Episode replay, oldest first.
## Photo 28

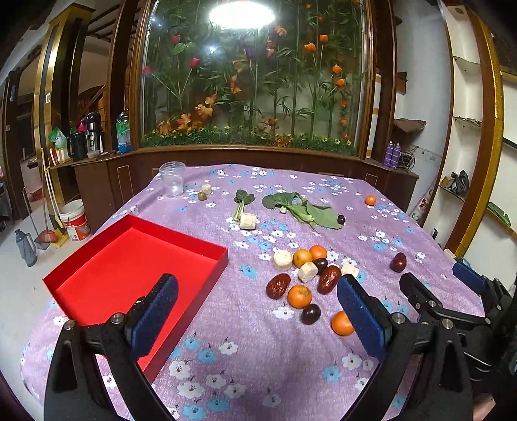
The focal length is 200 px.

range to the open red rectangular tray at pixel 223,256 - 0.294 m
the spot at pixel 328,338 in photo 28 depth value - 0.206 m
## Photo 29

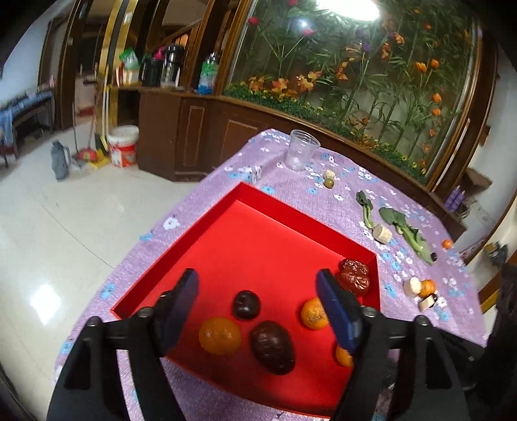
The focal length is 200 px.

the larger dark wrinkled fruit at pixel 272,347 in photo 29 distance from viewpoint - 0.137 m
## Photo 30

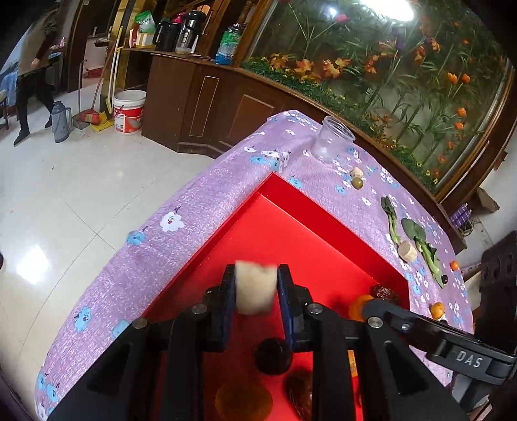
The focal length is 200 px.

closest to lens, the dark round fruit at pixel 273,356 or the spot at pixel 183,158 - the dark round fruit at pixel 273,356
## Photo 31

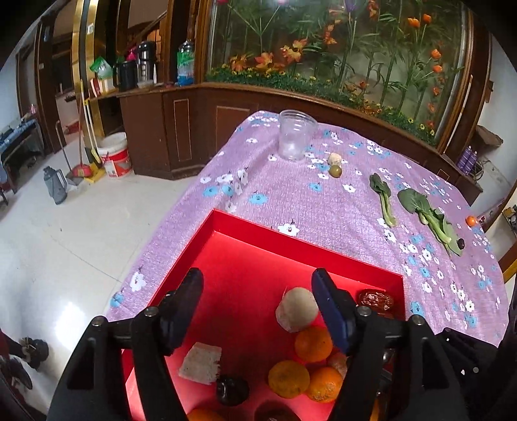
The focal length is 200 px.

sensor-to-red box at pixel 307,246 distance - 0.197 m
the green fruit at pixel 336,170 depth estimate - 0.352 m
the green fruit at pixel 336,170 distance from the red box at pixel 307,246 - 0.220 m
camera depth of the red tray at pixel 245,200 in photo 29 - 0.295 m
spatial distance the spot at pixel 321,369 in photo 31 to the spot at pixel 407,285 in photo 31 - 0.180 m
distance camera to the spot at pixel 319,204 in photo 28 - 0.547 m
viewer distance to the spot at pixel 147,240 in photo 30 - 0.151 m
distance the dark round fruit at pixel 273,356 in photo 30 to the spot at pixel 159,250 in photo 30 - 0.117 m
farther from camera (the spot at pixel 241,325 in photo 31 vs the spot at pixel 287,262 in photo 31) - the spot at pixel 287,262 in photo 31
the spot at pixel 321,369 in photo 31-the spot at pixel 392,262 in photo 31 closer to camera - the spot at pixel 321,369 in photo 31
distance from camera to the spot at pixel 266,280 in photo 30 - 0.111 m
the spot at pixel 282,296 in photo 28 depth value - 0.269 m
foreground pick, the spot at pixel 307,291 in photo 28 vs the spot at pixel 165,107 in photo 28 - the spot at pixel 307,291 in photo 28
